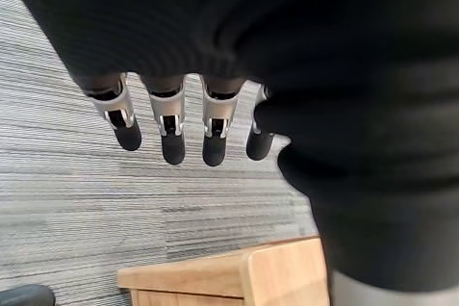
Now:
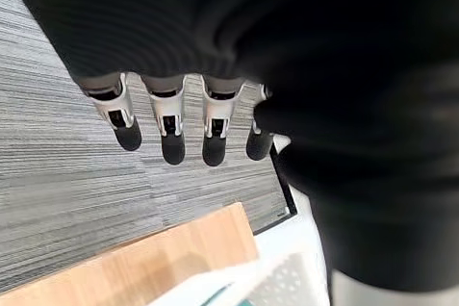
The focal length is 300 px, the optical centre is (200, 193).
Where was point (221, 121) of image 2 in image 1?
on the gripper
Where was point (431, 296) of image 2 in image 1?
on the gripper
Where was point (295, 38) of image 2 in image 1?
on the gripper
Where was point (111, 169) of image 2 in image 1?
[256, 174]
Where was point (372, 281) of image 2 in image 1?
on the gripper
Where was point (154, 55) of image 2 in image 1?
on the gripper
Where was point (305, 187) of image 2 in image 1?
on the gripper
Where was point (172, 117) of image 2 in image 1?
on the gripper
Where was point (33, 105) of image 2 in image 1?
hidden
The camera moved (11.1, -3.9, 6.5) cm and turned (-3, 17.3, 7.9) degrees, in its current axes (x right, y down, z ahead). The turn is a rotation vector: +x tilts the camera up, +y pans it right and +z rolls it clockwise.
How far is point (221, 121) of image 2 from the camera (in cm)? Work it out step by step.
Same point in image 1: it moves with the camera, so can't triangulate
Estimated depth: about 16.5 cm
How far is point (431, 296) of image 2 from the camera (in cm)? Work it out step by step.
Same point in image 1: it moves with the camera, so can't triangulate
Estimated depth: about 6.2 cm
